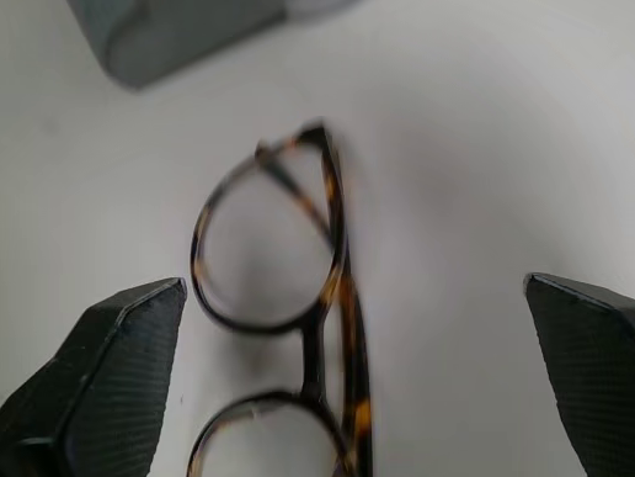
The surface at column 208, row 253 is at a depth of 14.2 centimetres.
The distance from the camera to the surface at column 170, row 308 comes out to 9.1 centimetres.
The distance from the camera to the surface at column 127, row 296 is 8.1 centimetres.
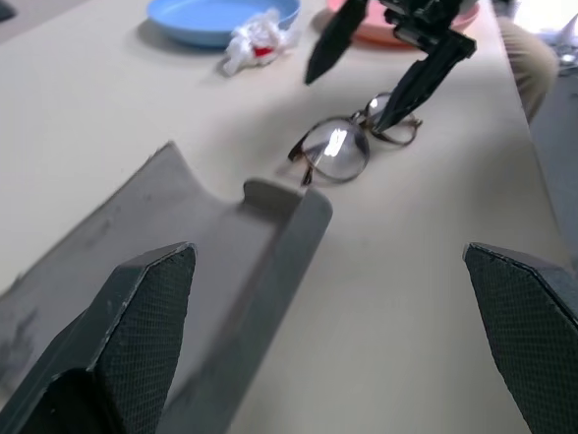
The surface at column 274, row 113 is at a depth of 33.9 centimetres.
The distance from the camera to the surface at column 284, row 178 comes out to 27.5 centimetres.
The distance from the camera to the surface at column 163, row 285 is 8.0 centimetres.
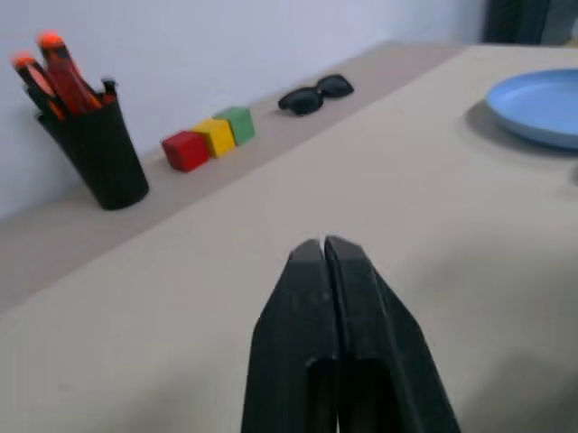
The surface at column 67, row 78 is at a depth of 34.0 centimetres.
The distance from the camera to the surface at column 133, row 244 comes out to 35.6 centimetres.
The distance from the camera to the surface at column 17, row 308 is 30.7 centimetres.
